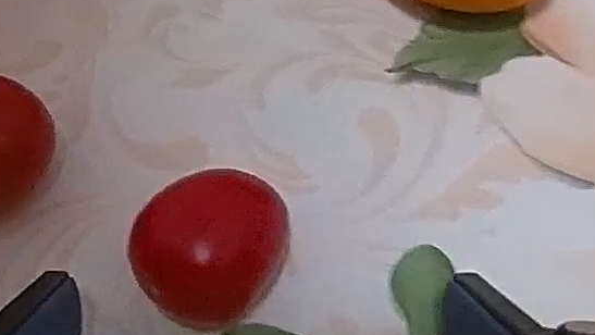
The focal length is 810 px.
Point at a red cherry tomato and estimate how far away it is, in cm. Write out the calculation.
Pixel: (210, 230)
Edge pixels: (156, 303), (268, 183)
Size in pixels = sqrt((268 - 156)**2 + (303 - 183)**2) = 164 px
Actual size ~ 3.4 cm
Distance from the camera = focal length * actual size / size in pixels = 810 * 3.4 / 164 = 16.8 cm
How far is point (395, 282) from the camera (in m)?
0.175
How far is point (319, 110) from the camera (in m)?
0.205
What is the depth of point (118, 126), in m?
0.205
